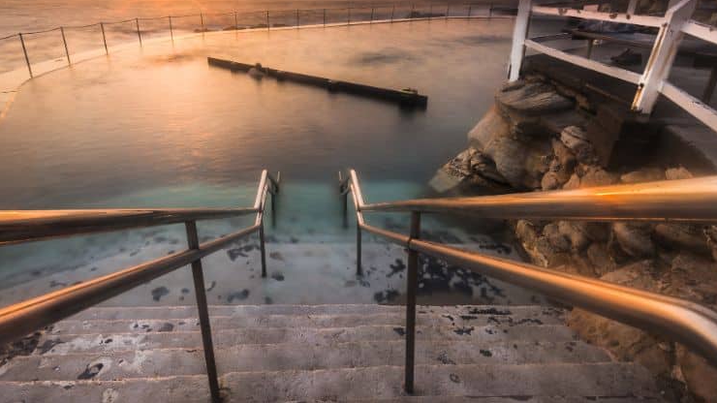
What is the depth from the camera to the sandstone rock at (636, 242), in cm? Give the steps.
Opposite edges: (612, 224), (655, 253)
Actual size parallel to the image plane ≈ 41.5 cm
Size in pixels = √((655 - 612)² + (253 - 224)²) = 52 px
Focal length ≈ 430 px
Depth = focal length × actual size / size in pixels = 430 × 41.5 / 52 = 343.2 cm
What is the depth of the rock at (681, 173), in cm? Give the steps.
Opposite edges: (664, 175), (692, 173)
Actual size parallel to the image plane ≈ 22.7 cm
Size in pixels = √((692 - 664)² + (175 - 173)²) = 28 px
Depth = focal length × actual size / size in pixels = 430 × 22.7 / 28 = 348.6 cm
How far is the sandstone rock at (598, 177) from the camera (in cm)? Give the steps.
Opposite edges: (580, 178), (617, 178)
Actual size parallel to the image plane ≈ 37.4 cm
Size in pixels = 617 - 580 = 37 px
Depth = focal length × actual size / size in pixels = 430 × 37.4 / 37 = 434.6 cm
